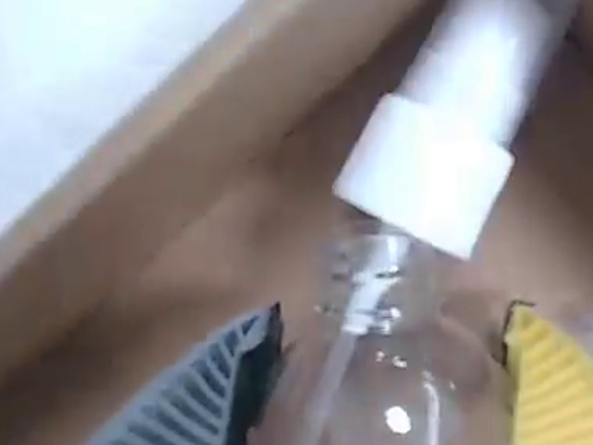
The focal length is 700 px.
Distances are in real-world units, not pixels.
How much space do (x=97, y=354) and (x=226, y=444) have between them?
0.236 feet

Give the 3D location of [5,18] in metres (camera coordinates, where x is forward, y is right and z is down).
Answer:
(0.163, -0.064, -0.045)

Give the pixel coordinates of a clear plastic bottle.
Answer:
[380,411]

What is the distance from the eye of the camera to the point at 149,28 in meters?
0.155

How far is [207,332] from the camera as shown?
0.154 meters

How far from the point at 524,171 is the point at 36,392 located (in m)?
0.116

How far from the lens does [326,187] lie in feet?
0.481

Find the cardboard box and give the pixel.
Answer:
[169, 184]

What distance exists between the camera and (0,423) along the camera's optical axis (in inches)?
6.50

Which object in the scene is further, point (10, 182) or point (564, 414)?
point (10, 182)

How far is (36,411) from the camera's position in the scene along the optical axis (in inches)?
6.43

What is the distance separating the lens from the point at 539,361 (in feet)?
0.355

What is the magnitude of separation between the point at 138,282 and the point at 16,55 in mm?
58

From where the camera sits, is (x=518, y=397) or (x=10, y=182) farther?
(x=10, y=182)

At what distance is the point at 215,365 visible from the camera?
0.361 feet

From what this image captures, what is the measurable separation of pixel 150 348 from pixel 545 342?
0.085m

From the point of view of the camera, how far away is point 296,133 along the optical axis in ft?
0.484

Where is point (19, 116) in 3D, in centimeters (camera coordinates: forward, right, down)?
(16.5, -6.2, -2.4)
